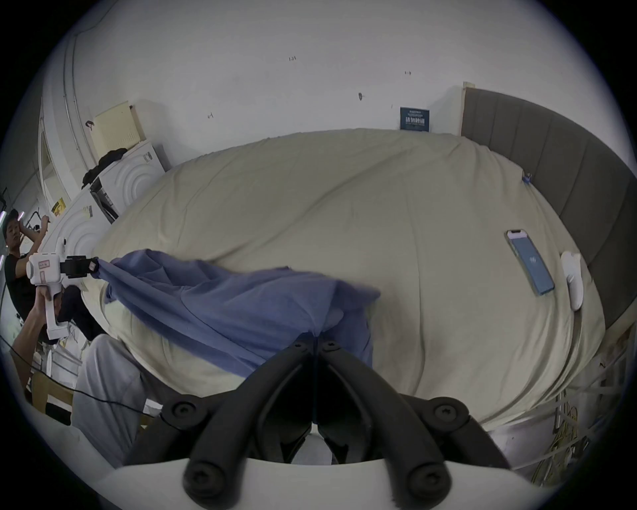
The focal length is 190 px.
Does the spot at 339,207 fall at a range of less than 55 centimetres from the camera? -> Yes.
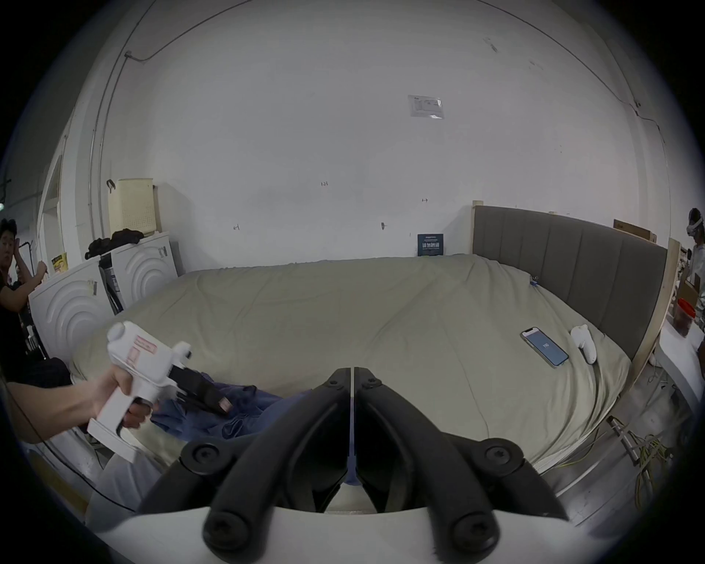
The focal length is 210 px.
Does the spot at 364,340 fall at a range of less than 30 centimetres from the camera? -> No.
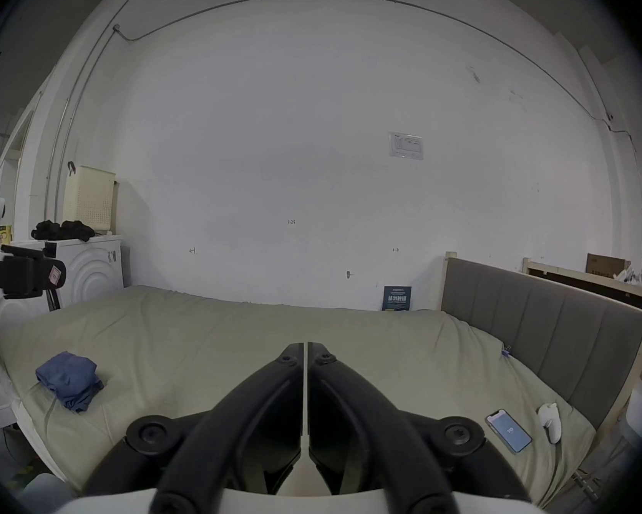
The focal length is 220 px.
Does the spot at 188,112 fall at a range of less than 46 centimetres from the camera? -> No.
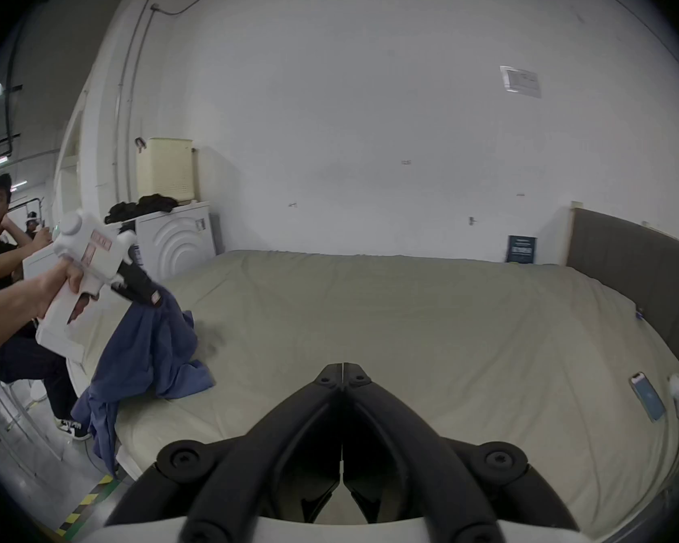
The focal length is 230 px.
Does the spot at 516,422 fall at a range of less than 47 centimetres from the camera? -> Yes.
